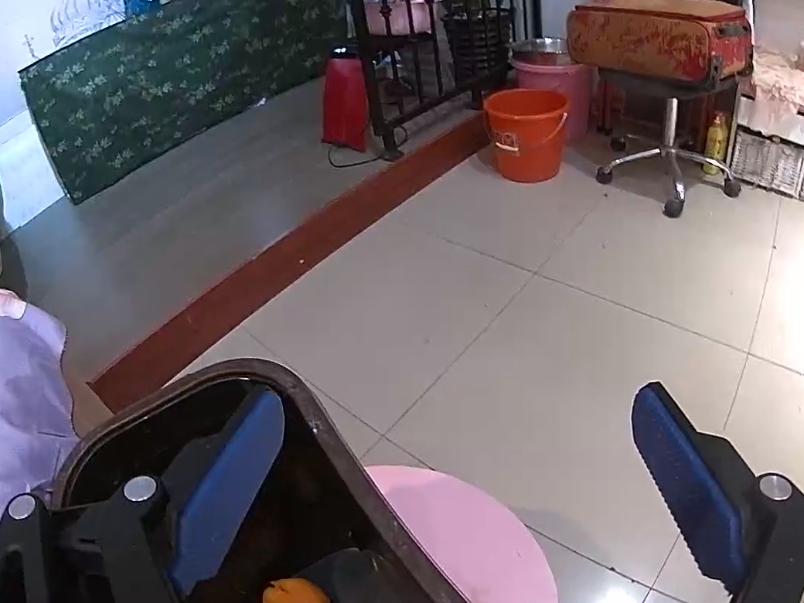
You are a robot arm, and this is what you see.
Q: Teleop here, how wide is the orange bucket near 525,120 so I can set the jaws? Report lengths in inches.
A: around 9.8 in
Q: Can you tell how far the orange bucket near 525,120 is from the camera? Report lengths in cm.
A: around 143.2 cm
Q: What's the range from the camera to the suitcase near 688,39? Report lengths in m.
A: around 1.027 m
